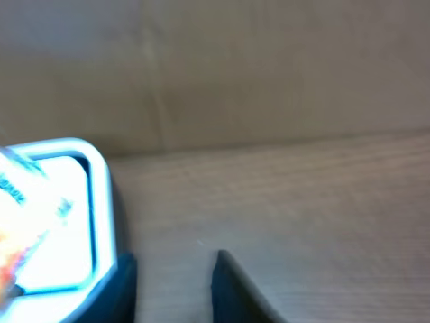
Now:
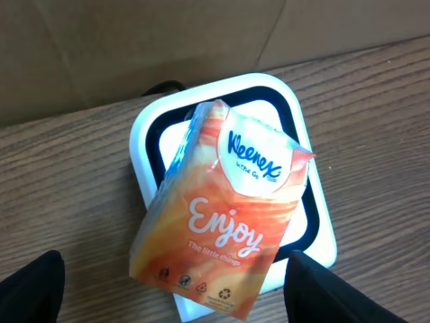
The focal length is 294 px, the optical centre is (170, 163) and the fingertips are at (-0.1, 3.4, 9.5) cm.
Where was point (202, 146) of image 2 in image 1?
out of view
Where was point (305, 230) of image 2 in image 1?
[87, 275]
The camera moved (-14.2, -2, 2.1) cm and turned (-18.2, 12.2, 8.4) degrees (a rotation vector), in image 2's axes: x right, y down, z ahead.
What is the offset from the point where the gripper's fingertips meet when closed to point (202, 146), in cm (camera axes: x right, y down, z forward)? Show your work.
Same point in image 1: out of view, so can't triangulate
Estimated depth ≈ 10.0 cm
Right of the camera = (x - centre x) × depth / focal length = (202 - 170) × 10.0 / 294 = 1.1 cm
Down from the camera = (y - centre y) × depth / focal length = (146 - 163) × 10.0 / 294 = -0.6 cm
Offset = (right, down, depth) - fingertips = (1.1, -0.6, 10.0) - (-0.1, 3.4, 9.5) = (1.2, -4.0, 0.5) cm
Between the fingers? no
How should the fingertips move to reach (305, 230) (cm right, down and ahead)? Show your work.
Same point in image 1: (87, 275)
Lens distortion: small
Without the rotation = (87, 275) rotated by (18.2, -12.2, -8.4) degrees = (34, 197)
Disparity in x = 34 - 305 = -271 px
Pixels from centre = 34 - 170 = -136 px
Depth = (focal length × move right - pixels from centre × move ahead) / disparity = (294 × (-14.2) - (-136) × 2.1) / (-271) = (-4174.8 - (-285.6)) / (-271) = -3889.2 / (-271) = 14.4 cm
Right of the camera = (x - centre x) × depth / focal length = (305 - 170) × 14.4 / 294 = 6.6 cm
Down from the camera = (y - centre y) × depth / focal length = (230 - 163) × 14.4 / 294 = 3.3 cm
Offset = (right, down, depth) - fingertips = (6.6, 3.3, 14.4) - (-0.1, 3.4, 9.5) = (6.7, -0.1, 4.9) cm
Between the fingers? no
